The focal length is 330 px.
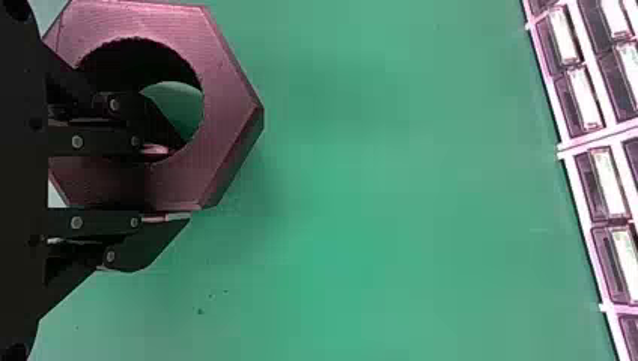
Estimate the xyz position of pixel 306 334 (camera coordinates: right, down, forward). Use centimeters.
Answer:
(-0.9, 9.2, 19.7)

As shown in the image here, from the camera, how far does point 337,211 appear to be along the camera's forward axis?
227 millimetres

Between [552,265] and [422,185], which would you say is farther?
[552,265]

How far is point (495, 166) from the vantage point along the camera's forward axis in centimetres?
31.1

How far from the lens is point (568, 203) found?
1.125ft

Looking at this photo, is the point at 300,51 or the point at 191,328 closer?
the point at 191,328

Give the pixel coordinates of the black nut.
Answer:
(226, 113)

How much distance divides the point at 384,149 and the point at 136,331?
7.92 inches

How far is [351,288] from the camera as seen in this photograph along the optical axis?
0.22m

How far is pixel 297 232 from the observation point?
0.21 m

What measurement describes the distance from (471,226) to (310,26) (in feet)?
0.70

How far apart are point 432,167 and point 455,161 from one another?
2.8 cm

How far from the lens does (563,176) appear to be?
1.156 feet

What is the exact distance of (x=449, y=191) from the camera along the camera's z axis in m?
0.28

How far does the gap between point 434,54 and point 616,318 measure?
1.008 feet

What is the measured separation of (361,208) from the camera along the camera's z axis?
23.6 cm

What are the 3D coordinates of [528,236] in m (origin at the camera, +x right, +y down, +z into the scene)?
(0.198, 0.051, 0.306)

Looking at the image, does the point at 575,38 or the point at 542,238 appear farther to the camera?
the point at 575,38
